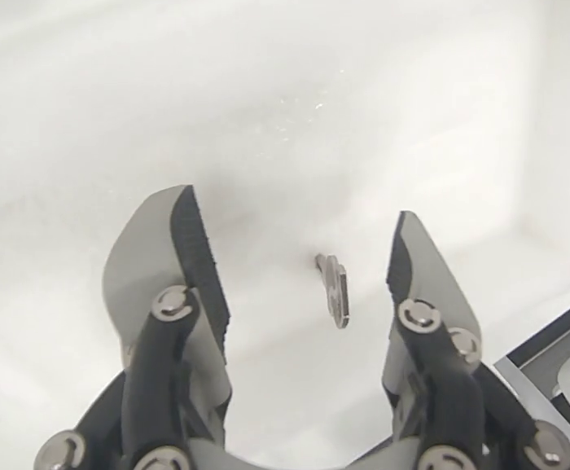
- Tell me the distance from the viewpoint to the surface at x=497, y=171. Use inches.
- 6.4 inches.
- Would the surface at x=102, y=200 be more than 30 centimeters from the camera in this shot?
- No.
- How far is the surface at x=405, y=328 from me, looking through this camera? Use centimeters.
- 8.7 centimeters.
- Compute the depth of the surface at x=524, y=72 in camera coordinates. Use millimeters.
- 138 millimeters.
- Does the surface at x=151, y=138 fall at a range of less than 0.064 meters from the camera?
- No.
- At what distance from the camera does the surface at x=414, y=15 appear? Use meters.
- 0.114 meters.
